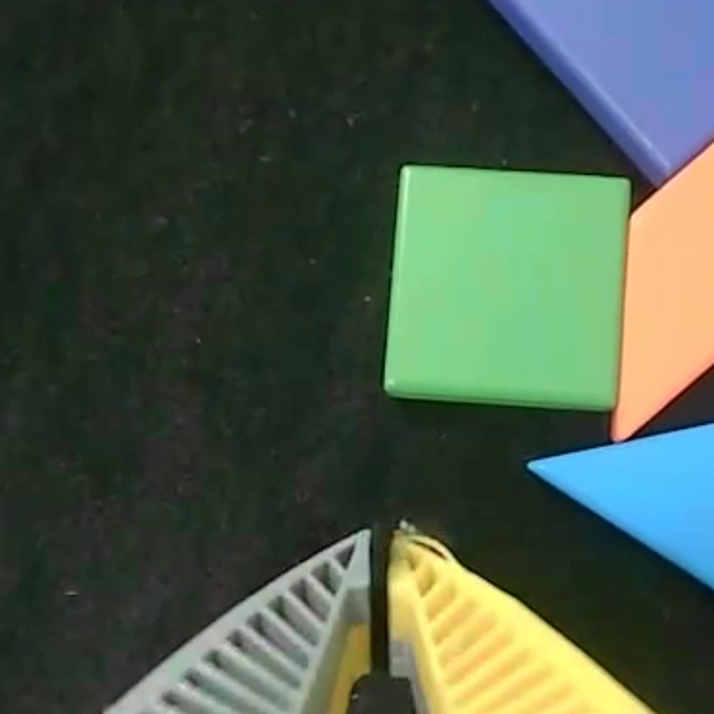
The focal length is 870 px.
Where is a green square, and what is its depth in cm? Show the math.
Position in the image: (509, 272)
Endpoints: (499, 402), (515, 173)
Span in pixels = √((515 - 499)² + (402 - 173)²) = 230 px
True span ≈ 3.5 cm
Distance from the camera = focal length · true span / span in pixels = 870 · 3.5 / 230 = 13.2 cm
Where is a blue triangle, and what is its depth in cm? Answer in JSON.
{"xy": [688, 493], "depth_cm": 13.0}
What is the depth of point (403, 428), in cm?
13.9
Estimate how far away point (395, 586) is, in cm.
11.9
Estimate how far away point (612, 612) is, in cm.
13.5
